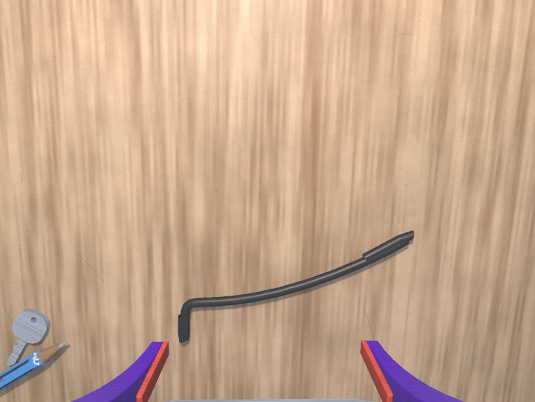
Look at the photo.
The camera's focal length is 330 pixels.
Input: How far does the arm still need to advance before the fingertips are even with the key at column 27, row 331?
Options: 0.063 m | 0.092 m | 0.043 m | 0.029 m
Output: 0.092 m
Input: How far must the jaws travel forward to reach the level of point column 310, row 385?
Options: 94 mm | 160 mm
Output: 94 mm
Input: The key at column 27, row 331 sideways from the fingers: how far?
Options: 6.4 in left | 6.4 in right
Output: 6.4 in left
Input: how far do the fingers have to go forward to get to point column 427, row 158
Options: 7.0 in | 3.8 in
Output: 3.8 in
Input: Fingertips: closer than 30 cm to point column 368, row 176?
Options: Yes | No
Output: Yes
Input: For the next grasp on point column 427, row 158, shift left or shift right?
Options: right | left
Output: right
